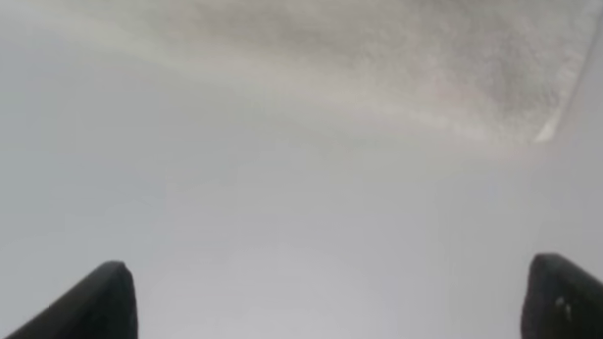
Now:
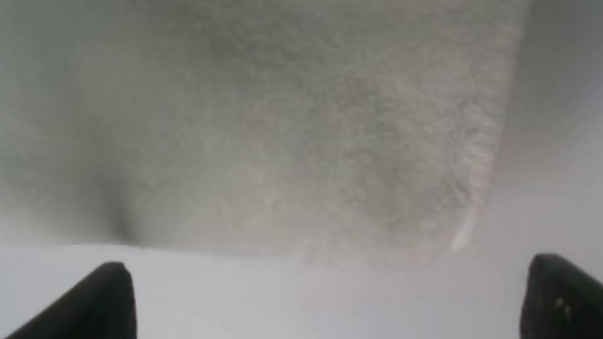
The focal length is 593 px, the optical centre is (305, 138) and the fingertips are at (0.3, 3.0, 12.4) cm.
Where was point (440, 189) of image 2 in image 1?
[540, 92]
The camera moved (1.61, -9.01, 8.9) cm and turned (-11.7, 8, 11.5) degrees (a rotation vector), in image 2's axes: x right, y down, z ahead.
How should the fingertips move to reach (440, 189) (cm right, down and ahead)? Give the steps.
In image 1: (540, 92)
Lens distortion: small
With the camera's turn undone = (540, 92) rotated by (11.7, -8, -11.5) degrees = (431, -67)
Disparity in y = -67 - 189 = -256 px
Pixels from centre = -67 - 138 = -205 px
Depth = (focal length × move down - pixels from centre × move ahead) / disparity = (593 × (-9.01) - (-205) × 8.9) / (-256) = (-5342.93 - (-1824.5)) / (-256) = -3518.43 / (-256) = 13.7 cm
Right of the camera = (x - centre x) × depth / focal length = (440 - 305) × 13.7 / 593 = 3.1 cm
Down from the camera = (y - centre y) × depth / focal length = (189 - 138) × 13.7 / 593 = 1.2 cm
From the fingertips = (right, down, depth) - fingertips = (3.1, 1.2, 13.7) - (0.3, 3.0, 12.4) = (2.8, -1.8, 1.3) cm
Between the fingers? no
